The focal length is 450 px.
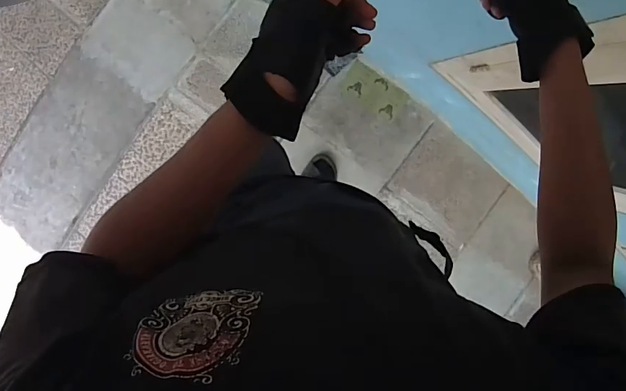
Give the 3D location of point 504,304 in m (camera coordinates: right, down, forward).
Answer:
(0.724, 0.434, 1.564)

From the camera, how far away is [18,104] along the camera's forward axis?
54.99 inches

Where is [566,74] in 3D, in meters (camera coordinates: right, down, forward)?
(0.240, -0.104, 0.359)

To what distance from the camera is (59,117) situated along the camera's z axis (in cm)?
143.3

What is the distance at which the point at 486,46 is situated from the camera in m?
0.797

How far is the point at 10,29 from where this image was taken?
1328 millimetres

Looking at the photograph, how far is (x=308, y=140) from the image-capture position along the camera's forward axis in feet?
4.944

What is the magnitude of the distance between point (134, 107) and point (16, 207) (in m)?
0.636

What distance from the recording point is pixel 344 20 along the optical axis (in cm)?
39.4

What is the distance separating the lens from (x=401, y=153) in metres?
1.560

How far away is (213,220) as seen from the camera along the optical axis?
431mm

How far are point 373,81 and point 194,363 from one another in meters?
1.393

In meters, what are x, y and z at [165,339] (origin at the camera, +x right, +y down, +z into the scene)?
(-0.086, 0.089, 0.249)

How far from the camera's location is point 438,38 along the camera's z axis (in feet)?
3.005
